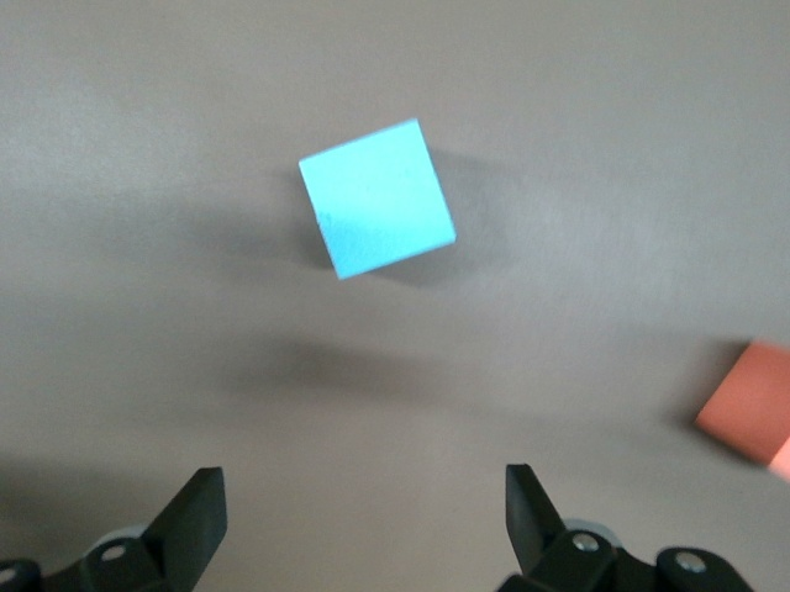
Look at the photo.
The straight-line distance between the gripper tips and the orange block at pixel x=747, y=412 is 225 mm.
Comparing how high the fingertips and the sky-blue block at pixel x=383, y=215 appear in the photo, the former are lower.
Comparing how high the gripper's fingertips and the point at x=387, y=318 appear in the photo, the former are lower.
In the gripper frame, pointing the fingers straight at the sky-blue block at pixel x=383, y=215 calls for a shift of 5 mm right and 91 mm up.
